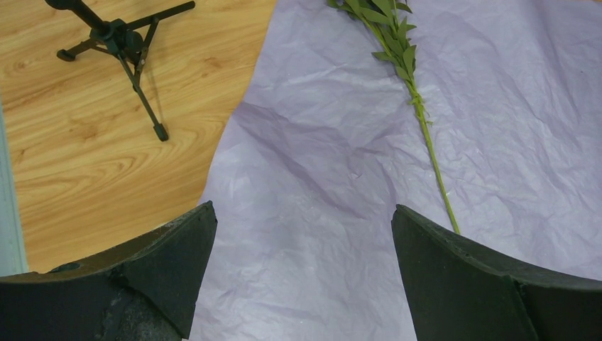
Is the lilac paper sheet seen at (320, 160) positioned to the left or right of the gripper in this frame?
right

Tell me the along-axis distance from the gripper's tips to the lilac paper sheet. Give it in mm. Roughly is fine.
149 millimetres

